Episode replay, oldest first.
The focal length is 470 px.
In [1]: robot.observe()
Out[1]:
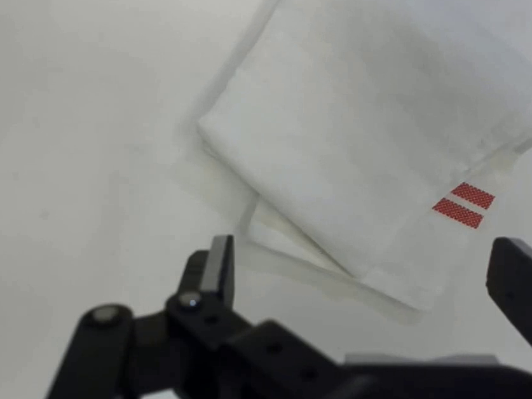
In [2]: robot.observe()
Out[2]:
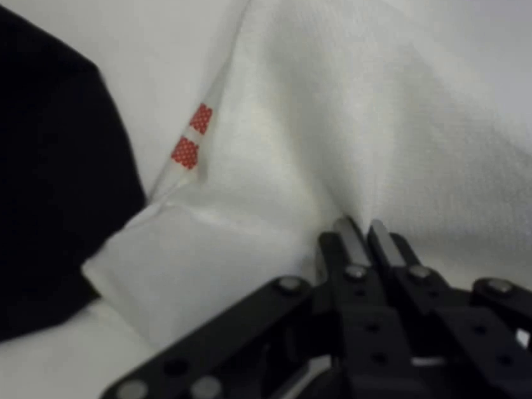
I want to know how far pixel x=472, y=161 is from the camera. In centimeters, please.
I'd say 15.3cm.
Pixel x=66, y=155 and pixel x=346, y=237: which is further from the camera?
Pixel x=66, y=155 is further away.
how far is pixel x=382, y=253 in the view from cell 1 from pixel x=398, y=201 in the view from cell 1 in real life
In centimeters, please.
Somewhere around 3.5cm.
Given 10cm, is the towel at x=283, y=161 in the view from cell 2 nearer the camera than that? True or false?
False.
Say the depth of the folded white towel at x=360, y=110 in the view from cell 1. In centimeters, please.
Somewhere near 28.3cm.
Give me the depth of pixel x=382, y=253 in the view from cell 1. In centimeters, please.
The camera is 29.2cm from pixel x=382, y=253 in the view from cell 1.
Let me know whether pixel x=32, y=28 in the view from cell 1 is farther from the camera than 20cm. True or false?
True.
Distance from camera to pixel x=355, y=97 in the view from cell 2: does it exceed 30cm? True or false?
False.
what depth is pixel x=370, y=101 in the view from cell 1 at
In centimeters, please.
Estimated at 28.1cm.
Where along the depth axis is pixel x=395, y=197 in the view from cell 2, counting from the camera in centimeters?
Maybe 16.1cm.
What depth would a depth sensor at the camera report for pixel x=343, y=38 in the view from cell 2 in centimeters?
Maybe 15.6cm.
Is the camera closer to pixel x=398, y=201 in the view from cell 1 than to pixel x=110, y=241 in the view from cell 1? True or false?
True.
